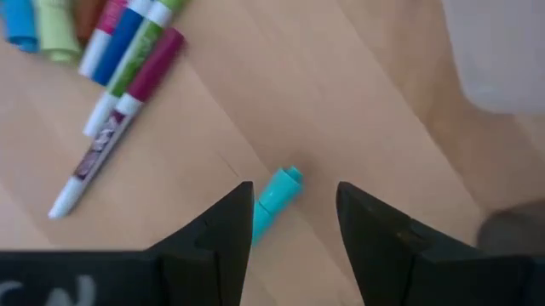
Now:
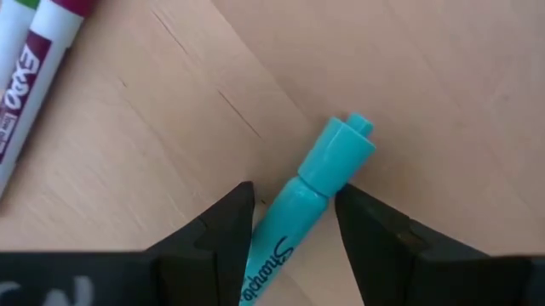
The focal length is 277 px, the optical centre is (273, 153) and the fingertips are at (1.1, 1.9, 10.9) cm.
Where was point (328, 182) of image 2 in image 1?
[273, 206]
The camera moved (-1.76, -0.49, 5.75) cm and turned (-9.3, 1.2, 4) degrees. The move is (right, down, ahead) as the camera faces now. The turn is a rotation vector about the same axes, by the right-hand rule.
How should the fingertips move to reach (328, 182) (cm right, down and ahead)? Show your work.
Same point in image 1: (273, 206)
Lens distortion: small
With the camera's turn undone = (273, 206) rotated by (9.3, -1.2, -4) degrees = (269, 161)
Parallax in x = 269 - 328 = -59 px
Pixels from centre = 269 - 273 = -4 px
Depth = (focal length * move right - pixels from centre * move ahead) / parallax = (277 * (-1.76) - (-4) * 5.75) / (-59) = (-487.52 - (-23)) / (-59) = -464.52 / (-59) = 7.9 cm
Right of the camera = (x - centre x) * depth / focal length = (328 - 273) * 7.9 / 277 = 1.6 cm
Down from the camera = (y - centre y) * depth / focal length = (182 - 153) * 7.9 / 277 = 0.8 cm
Offset = (right, down, depth) - fingertips = (1.6, 0.8, 7.9) - (1.1, 1.9, 10.9) = (0.5, -1.1, -3.0) cm
Would closing now pinch that exact spot? no
